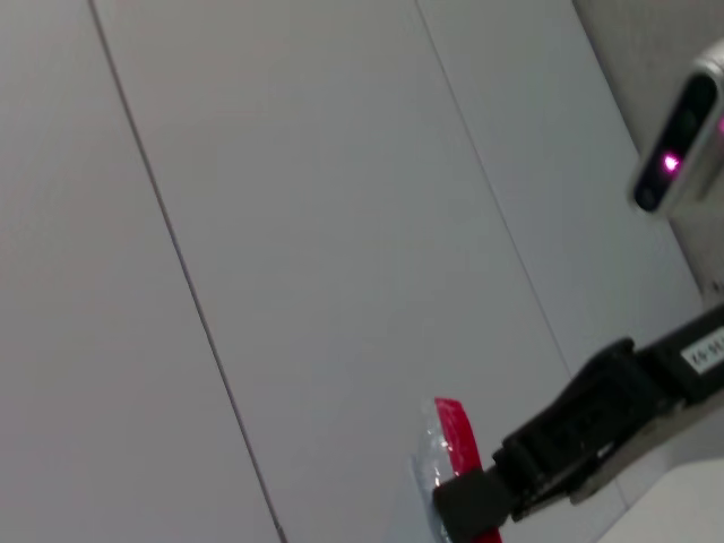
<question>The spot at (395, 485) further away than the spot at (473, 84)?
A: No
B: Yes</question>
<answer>A: No</answer>
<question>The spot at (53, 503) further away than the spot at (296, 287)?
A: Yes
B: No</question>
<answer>B: No</answer>
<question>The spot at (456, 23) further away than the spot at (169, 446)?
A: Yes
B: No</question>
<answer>A: Yes</answer>
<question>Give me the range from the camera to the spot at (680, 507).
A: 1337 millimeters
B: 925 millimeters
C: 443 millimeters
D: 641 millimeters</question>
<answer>D: 641 millimeters</answer>
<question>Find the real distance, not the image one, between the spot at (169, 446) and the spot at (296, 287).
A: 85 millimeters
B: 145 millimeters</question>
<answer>B: 145 millimeters</answer>
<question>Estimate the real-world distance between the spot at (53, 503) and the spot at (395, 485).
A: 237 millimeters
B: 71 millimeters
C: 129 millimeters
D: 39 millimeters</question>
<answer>A: 237 millimeters</answer>
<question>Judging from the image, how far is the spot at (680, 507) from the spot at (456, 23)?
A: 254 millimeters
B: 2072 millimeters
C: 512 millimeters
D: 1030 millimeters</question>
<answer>C: 512 millimeters</answer>
